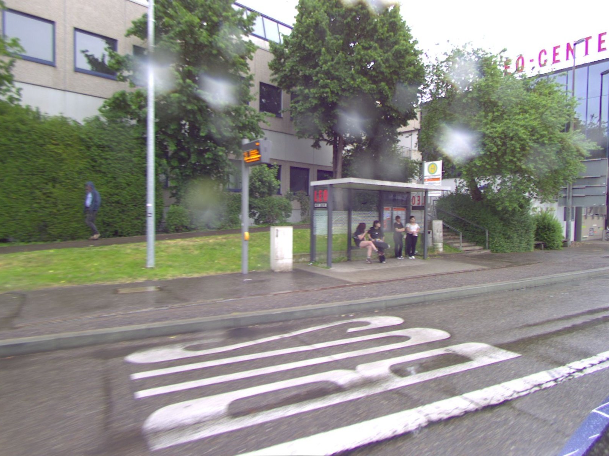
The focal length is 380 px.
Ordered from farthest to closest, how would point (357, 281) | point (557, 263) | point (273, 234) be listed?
1. point (557, 263)
2. point (273, 234)
3. point (357, 281)

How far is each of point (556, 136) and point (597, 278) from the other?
686 centimetres

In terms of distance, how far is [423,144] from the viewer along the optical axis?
2101 cm

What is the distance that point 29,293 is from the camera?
6.76 m

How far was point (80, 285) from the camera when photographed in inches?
297

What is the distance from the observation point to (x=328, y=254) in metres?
10.9

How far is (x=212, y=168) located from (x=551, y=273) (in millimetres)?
12298

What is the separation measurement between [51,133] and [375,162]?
702 inches

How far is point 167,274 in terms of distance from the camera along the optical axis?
28.8ft

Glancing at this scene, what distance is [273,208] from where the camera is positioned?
1739 centimetres

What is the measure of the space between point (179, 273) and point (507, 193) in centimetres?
1325

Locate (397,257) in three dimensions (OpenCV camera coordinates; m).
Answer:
(3.28, 1.01, 13.29)

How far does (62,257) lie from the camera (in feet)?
30.1

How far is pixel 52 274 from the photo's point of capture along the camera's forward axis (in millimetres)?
7995

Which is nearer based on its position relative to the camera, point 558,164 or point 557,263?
point 557,263

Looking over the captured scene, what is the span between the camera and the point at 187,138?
14567 mm

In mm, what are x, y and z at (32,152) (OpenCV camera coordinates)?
(-8377, -2230, 11543)

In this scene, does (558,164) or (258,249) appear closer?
(258,249)

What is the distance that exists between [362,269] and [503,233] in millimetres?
10173

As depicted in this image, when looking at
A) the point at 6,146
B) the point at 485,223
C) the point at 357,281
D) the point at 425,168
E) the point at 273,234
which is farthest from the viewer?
the point at 485,223

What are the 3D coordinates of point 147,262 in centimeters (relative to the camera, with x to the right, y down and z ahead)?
(-392, 83, 944)

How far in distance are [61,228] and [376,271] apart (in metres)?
10.1

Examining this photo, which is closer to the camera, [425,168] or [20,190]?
[20,190]
